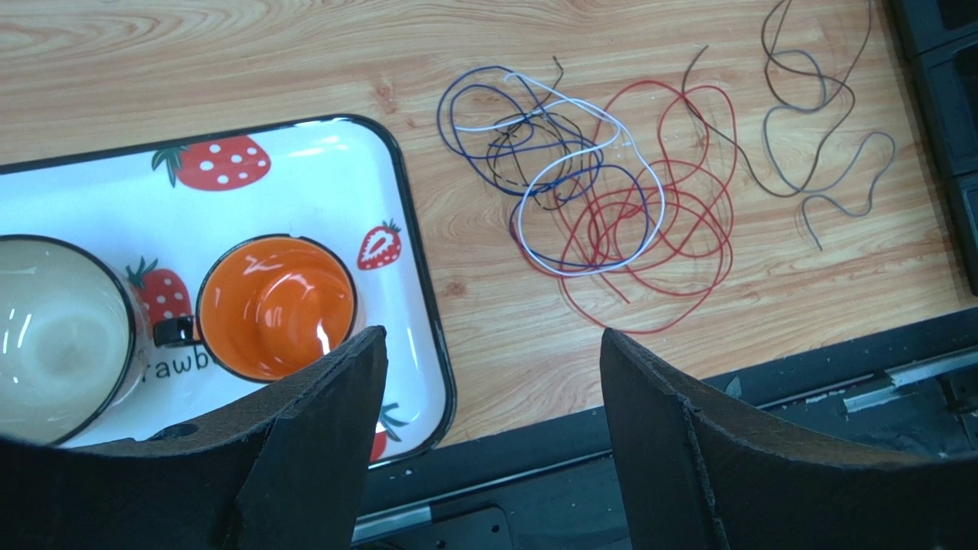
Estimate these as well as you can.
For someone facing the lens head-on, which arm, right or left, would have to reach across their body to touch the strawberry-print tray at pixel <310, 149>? left
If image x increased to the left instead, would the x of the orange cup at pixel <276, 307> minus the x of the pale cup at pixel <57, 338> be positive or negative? negative
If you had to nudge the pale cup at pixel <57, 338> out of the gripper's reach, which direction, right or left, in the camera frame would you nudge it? left
